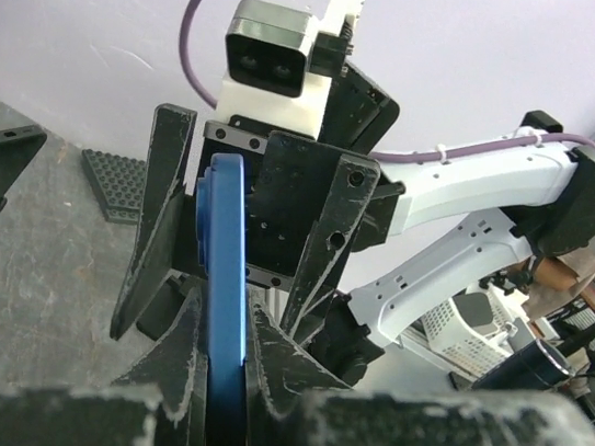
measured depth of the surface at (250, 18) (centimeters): 23
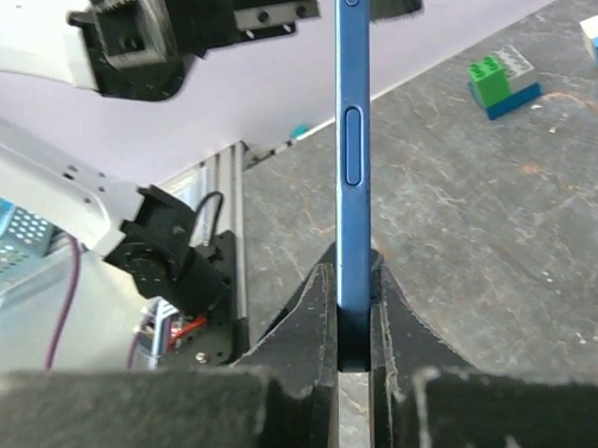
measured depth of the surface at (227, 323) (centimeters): 57
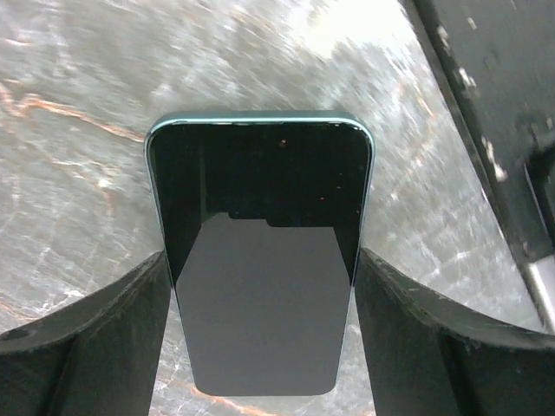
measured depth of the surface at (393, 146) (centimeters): 13
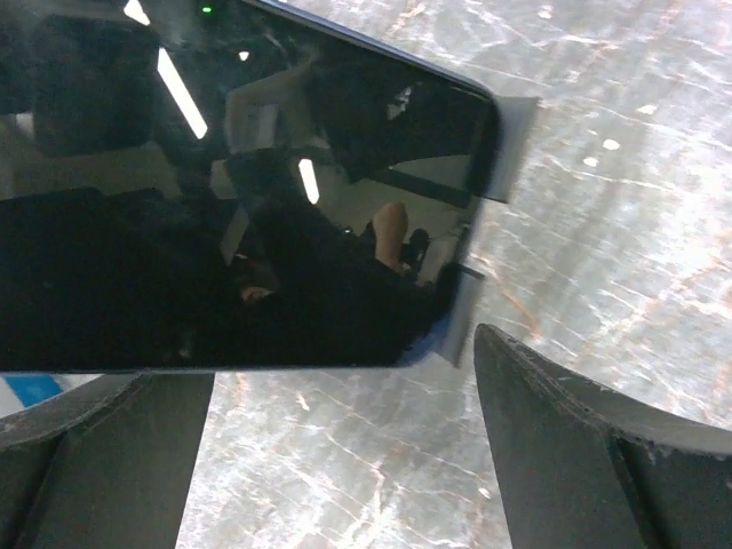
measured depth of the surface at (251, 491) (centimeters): 20
